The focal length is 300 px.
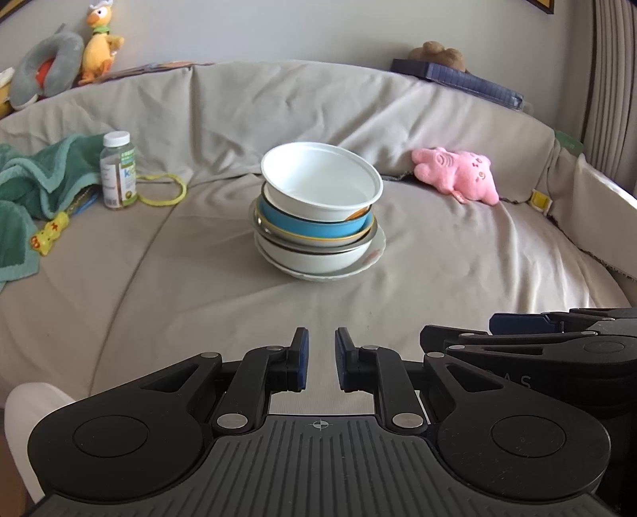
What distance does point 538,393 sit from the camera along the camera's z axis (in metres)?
0.059

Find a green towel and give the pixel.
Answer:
[36,186]

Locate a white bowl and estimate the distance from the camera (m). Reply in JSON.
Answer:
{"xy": [320, 181], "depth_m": 0.395}

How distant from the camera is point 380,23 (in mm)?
696

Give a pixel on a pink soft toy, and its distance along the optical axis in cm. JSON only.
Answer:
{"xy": [457, 175], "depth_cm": 65.8}

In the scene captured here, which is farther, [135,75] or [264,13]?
[264,13]

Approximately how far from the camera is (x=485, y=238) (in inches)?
20.70

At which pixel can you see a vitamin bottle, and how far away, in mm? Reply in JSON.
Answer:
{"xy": [118, 170], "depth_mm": 472}

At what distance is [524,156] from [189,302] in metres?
0.969

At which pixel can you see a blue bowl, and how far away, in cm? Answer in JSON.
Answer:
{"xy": [314, 228], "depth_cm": 32.3}

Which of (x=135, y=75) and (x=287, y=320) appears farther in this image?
(x=135, y=75)

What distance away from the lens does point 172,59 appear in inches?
26.79

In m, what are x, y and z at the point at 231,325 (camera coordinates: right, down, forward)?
(-0.102, 0.073, 0.332)

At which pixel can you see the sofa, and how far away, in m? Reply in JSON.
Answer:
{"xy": [238, 103], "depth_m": 0.612}

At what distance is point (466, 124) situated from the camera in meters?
0.683

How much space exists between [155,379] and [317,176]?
35.9 centimetres

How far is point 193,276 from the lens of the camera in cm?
39.2

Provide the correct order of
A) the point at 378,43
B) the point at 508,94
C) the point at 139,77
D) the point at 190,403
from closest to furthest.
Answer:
the point at 190,403 → the point at 139,77 → the point at 508,94 → the point at 378,43

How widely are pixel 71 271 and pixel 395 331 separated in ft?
1.636

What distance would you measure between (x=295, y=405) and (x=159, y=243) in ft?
1.172

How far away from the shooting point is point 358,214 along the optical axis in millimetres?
331

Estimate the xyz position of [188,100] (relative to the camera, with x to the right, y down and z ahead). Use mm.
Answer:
(-316, -397, 595)

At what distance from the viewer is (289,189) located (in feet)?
1.265
